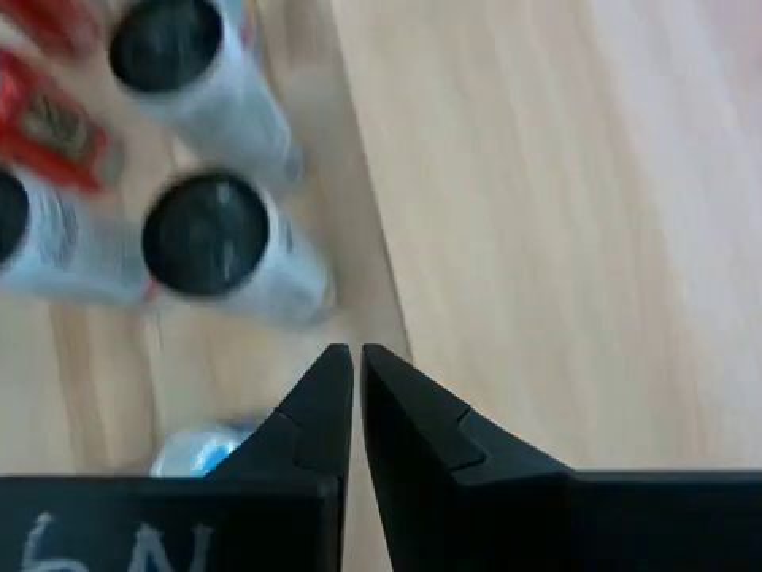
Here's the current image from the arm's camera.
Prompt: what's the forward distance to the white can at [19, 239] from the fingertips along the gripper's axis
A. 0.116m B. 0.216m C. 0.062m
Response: A.

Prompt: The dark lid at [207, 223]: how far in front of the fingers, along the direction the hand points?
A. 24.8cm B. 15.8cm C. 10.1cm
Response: C.

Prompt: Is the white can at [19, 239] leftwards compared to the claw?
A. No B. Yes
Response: B.

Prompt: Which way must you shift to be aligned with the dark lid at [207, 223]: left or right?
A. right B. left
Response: B.

